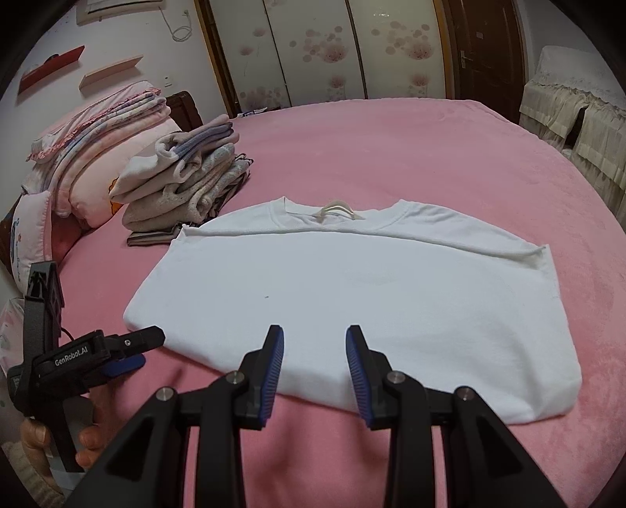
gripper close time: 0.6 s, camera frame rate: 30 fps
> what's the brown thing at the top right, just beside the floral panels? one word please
door
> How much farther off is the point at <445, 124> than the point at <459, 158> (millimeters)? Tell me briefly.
by 187 mm
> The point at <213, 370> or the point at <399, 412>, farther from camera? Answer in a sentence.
It's the point at <213, 370>.
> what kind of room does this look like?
it looks like a bedroom.
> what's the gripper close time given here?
the gripper close time is 0.6 s.
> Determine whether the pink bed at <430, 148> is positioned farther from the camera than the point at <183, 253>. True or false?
True
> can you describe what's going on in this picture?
a white top is laid out on a bed with a pink cover, with stacks of folded fabric items behind it on the left. two black gripper jaws with blue pads reach in from the bottom, and a hand holds another black gripper at the lower left. there are wardrobe doors with a floral pattern and a brown door in the background.
